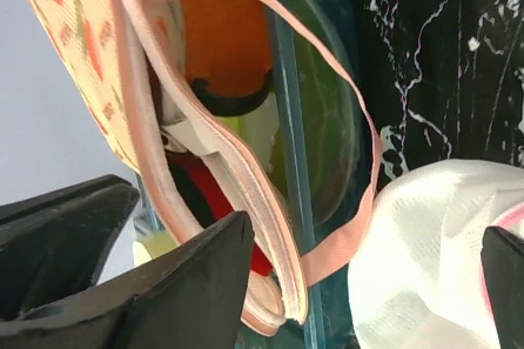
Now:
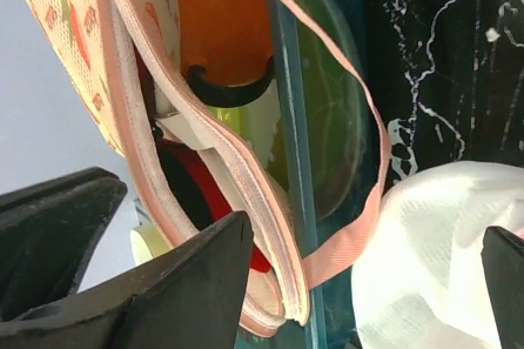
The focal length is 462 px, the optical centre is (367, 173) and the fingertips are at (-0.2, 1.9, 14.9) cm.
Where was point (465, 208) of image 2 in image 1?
[452, 203]
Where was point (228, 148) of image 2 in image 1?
[231, 150]
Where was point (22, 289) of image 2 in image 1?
[45, 288]
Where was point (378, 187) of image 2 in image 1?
[371, 187]
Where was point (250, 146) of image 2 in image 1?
[251, 149]
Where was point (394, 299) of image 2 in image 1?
[389, 296]
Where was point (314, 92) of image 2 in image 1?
[310, 104]
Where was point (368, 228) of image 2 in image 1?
[362, 227]
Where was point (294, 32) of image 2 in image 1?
[291, 45]
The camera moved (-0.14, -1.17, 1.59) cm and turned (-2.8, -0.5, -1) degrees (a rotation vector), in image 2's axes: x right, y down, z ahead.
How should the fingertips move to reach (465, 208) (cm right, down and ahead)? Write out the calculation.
Match in image 1: (452, 203)
Lens distortion: small
Without the rotation = (452, 203) rotated by (2.8, 0.5, 1) degrees = (456, 182)
Shift in y = 182 - 208 = -26 px
Pixels from centre = 182 - 173 = 9 px
Depth = (focal length * move down - pixels from centre * move ahead) / shift = (462 * (-1.17) - 9 * 1.59) / (-26) = (-540.54 - 14.31) / (-26) = -554.85 / (-26) = 21.3 cm
Right of the camera = (x - centre x) * depth / focal length = (465 - 367) * 21.3 / 462 = 4.5 cm
Down from the camera = (y - centre y) * depth / focal length = (208 - 173) * 21.3 / 462 = 1.6 cm
Offset = (right, down, depth) - fingertips = (4.5, 1.6, 21.3) - (-0.2, 1.9, 14.9) = (4.7, -0.3, 6.4) cm
Would the fingertips close on that exact spot? no
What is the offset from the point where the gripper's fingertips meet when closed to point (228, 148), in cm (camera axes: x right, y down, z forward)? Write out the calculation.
Match in image 1: (231, 150)
Lens distortion: small
Without the rotation = (231, 150) rotated by (2.8, 0.5, 1) degrees = (235, 125)
Shift in y = 125 - 148 = -23 px
Pixels from centre = 125 - 173 = -48 px
Depth = (focal length * move down - pixels from centre * move ahead) / shift = (462 * (-1.17) - (-48) * 1.59) / (-23) = (-540.54 - (-76.32)) / (-23) = -464.22 / (-23) = 20.2 cm
Right of the camera = (x - centre x) * depth / focal length = (228 - 367) * 20.2 / 462 = -6.1 cm
Down from the camera = (y - centre y) * depth / focal length = (148 - 173) * 20.2 / 462 = -1.1 cm
Offset = (right, down, depth) - fingertips = (-6.1, -1.1, 20.2) - (-0.2, 1.9, 14.9) = (-5.9, -3.0, 5.3) cm
Would the fingertips close on that exact spot? no
